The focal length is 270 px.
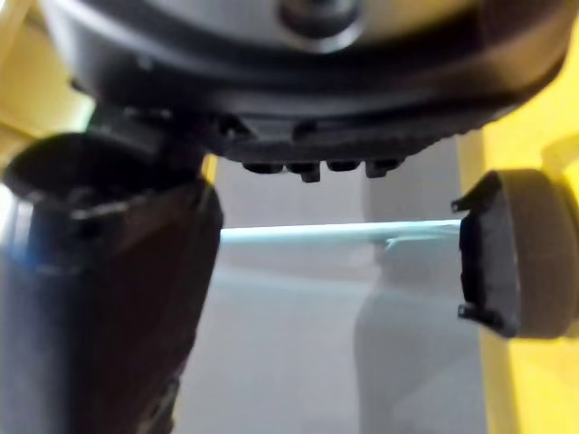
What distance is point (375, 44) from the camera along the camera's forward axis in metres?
0.045

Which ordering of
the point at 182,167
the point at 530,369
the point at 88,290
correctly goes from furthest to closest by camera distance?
the point at 530,369 → the point at 182,167 → the point at 88,290

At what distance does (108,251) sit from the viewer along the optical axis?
4.3 cm

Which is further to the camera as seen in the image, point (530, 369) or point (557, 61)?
point (530, 369)

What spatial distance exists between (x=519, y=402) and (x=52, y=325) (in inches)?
14.80

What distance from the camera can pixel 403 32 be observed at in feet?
0.142

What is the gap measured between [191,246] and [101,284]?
0.022 meters

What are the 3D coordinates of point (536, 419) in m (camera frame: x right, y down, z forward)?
(0.208, 0.168, 0.229)

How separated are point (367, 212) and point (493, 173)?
0.652 m

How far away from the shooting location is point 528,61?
1.89 inches

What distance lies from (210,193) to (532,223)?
0.756 feet

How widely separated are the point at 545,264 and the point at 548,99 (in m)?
0.134

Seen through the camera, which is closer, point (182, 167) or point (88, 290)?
point (88, 290)

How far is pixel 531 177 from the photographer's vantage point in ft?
0.677

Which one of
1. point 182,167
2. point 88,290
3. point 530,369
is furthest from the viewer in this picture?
point 530,369

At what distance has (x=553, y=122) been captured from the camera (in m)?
0.208

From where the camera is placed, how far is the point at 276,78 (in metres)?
0.048

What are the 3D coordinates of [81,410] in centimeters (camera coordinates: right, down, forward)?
(-3.7, 3.2, 4.6)

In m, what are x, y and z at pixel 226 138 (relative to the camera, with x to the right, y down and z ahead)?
(-0.017, -0.021, 0.066)

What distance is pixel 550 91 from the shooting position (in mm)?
212

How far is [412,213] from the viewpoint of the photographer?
863 mm

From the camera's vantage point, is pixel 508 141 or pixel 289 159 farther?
pixel 508 141

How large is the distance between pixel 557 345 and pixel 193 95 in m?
0.295
